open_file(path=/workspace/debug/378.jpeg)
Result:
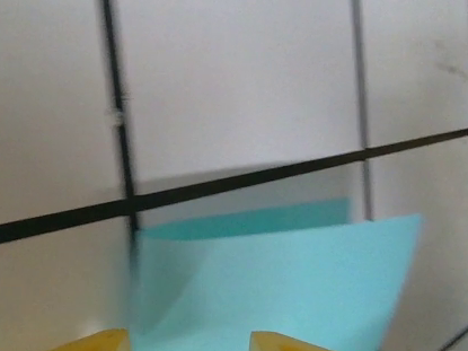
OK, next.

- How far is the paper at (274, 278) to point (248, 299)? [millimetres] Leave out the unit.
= 12
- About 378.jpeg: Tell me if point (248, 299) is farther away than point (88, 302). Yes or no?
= Yes
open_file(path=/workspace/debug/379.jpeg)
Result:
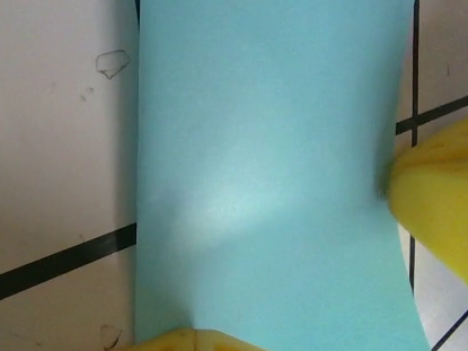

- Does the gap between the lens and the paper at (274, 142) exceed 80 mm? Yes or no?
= Yes
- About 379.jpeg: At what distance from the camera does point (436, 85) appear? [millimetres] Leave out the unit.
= 161
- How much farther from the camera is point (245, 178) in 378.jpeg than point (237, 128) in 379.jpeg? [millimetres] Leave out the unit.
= 35
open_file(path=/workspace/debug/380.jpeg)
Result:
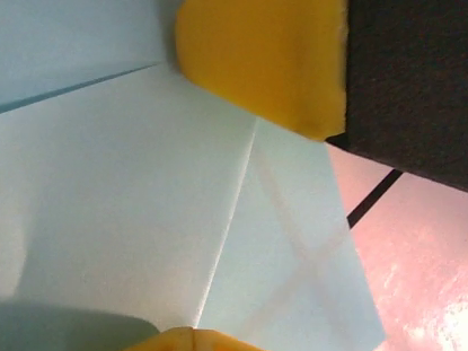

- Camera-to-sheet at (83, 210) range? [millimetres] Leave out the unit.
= 81
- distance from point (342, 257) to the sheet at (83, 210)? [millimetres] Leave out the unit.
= 77
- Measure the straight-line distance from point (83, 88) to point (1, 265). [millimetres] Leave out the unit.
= 35
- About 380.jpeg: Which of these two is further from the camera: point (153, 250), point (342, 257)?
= point (342, 257)
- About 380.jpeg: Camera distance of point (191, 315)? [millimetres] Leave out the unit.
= 96
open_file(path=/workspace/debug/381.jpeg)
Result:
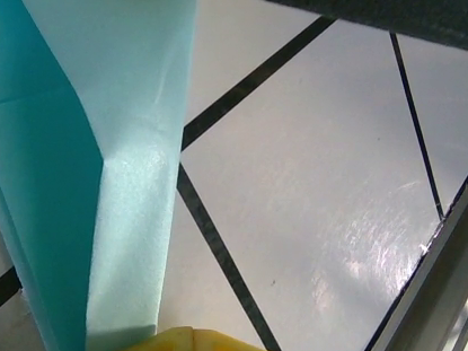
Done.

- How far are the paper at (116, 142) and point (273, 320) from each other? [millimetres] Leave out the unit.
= 67
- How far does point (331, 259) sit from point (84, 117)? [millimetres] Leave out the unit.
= 88
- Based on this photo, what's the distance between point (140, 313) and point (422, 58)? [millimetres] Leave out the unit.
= 143
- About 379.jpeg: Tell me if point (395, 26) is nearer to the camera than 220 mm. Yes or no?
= Yes
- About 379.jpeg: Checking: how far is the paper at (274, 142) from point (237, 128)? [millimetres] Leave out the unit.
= 13
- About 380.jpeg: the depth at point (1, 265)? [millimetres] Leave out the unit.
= 72
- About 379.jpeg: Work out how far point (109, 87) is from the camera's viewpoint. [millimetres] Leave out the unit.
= 73
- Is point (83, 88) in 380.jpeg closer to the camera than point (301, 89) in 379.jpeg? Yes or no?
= Yes
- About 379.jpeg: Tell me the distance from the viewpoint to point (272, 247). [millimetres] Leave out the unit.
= 108
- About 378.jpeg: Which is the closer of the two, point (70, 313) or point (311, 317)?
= point (70, 313)
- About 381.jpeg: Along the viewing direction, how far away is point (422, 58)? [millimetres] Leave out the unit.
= 174
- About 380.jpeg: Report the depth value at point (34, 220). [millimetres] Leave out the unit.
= 76
